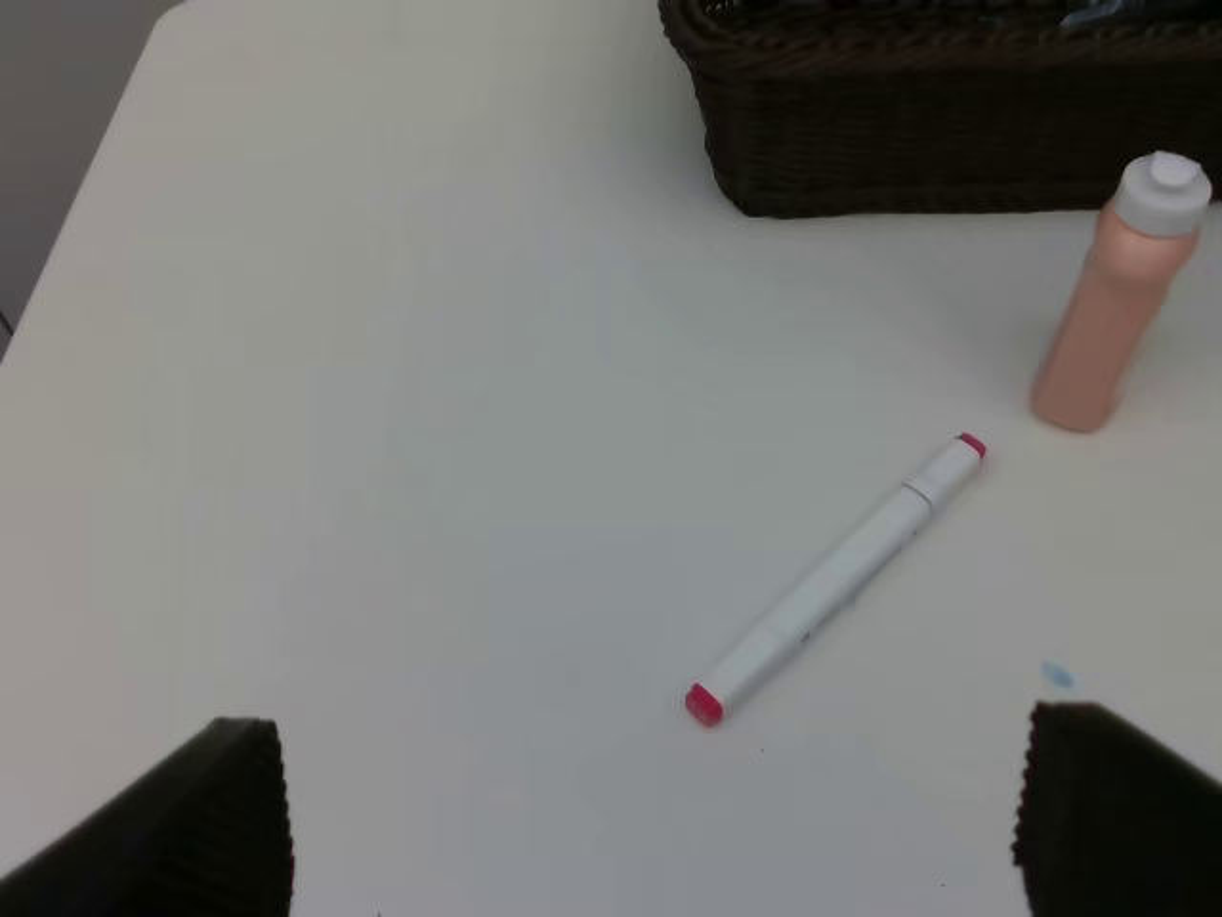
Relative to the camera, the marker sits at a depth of 38 cm.
